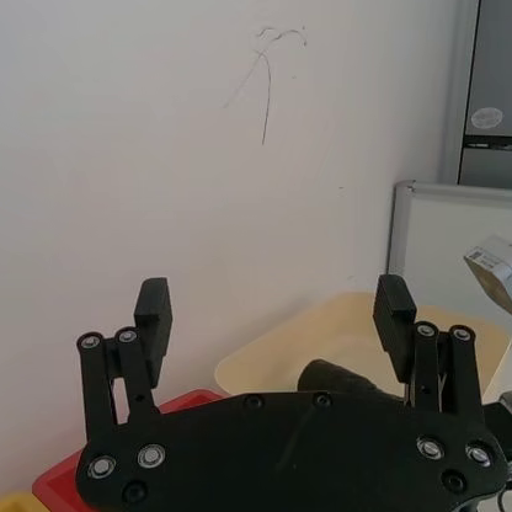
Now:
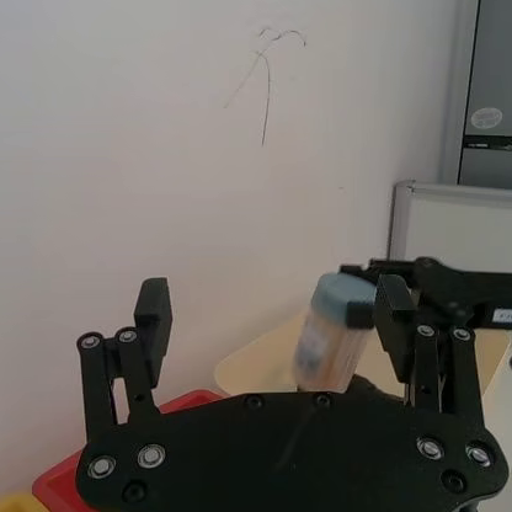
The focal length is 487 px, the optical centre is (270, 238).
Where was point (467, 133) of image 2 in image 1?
[467, 133]
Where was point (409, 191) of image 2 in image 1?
[409, 191]
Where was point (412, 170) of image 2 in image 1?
[413, 170]
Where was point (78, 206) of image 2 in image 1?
[77, 206]
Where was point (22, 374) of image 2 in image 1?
[22, 374]
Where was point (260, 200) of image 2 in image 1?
[260, 199]
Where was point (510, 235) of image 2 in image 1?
[510, 235]
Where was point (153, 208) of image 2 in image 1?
[153, 208]
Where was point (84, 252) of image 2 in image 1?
[84, 253]
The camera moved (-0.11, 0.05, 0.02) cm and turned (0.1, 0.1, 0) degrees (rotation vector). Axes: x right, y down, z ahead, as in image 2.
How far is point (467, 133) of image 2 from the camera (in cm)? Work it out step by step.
In image 1: (467, 133)
Lens distortion: small
Corrected for the turn = (467, 133) rotated by (-0.1, -0.1, 0) degrees = (466, 134)
Disparity in x = 466 - 467 = -1 px, too small to triangulate
Depth ≈ 103.5 cm
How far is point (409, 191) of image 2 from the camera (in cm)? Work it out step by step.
In image 1: (409, 191)
Lens distortion: small
Corrected for the turn = (409, 191) rotated by (-0.1, -0.1, 0) degrees = (408, 192)
Disparity in x = 408 - 409 = -1 px, too small to triangulate
Depth ≈ 89.8 cm
